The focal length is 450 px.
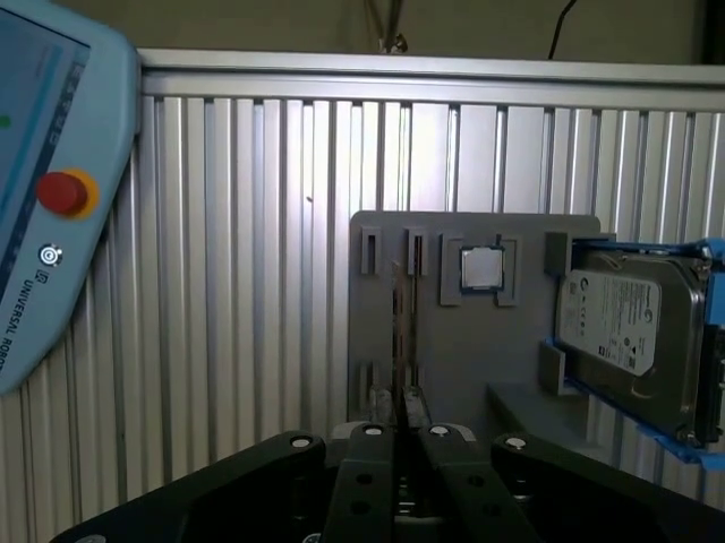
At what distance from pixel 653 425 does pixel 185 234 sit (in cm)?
35.4

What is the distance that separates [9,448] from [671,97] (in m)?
0.633

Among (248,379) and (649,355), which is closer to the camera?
(649,355)

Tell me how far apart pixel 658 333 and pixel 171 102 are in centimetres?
37.9

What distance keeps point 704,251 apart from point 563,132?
17.7 centimetres

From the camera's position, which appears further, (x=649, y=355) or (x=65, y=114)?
(x=65, y=114)

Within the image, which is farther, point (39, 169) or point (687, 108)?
point (687, 108)

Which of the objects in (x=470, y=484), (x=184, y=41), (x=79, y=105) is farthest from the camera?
(x=184, y=41)

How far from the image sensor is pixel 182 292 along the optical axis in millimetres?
371

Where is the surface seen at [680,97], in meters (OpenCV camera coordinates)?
(0.262, -0.148, 0.366)

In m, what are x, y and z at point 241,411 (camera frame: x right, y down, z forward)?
(-0.104, 0.115, 0.383)

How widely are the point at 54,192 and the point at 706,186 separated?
50.9cm

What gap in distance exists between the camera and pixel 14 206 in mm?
331

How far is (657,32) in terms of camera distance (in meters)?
1.025

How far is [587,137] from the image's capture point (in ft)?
1.197

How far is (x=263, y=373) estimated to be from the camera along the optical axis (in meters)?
0.380

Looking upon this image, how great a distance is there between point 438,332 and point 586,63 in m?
0.248

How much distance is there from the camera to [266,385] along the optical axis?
15.00 inches

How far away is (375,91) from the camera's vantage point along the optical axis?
358 mm

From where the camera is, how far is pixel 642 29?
1024 millimetres

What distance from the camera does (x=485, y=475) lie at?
3.52 inches

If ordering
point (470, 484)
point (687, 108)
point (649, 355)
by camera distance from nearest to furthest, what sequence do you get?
point (470, 484) < point (649, 355) < point (687, 108)

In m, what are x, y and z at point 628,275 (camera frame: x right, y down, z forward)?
(0.165, -0.001, 0.277)
